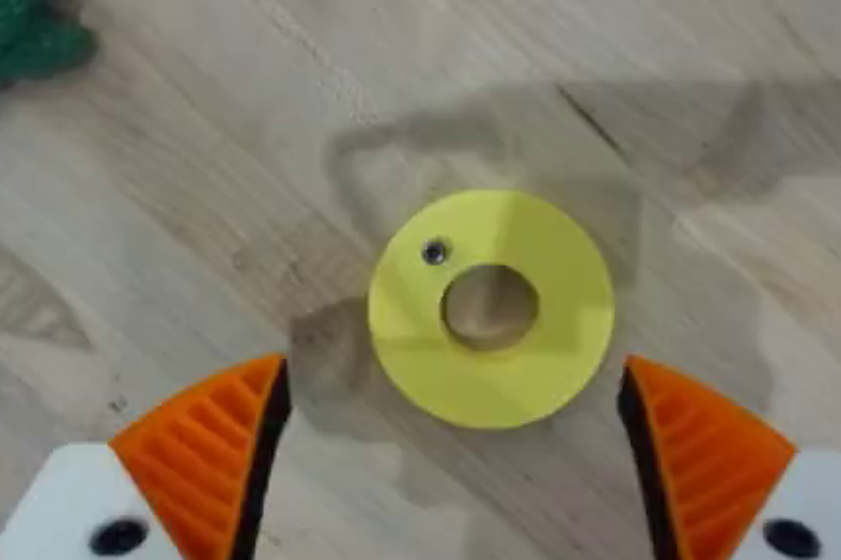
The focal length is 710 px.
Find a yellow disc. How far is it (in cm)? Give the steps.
Pixel: (498, 389)
Edge pixels: (405, 394), (576, 223)
Size in pixels = sqrt((576 - 405)^2 + (394 - 223)^2) = 242 px
True size: about 8.9 cm
Distance from the camera = focal length * true size / size in pixels = 710 * 8.9 / 242 = 26.1 cm
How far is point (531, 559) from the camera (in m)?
0.30
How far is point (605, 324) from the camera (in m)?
0.26
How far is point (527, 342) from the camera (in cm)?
26.3
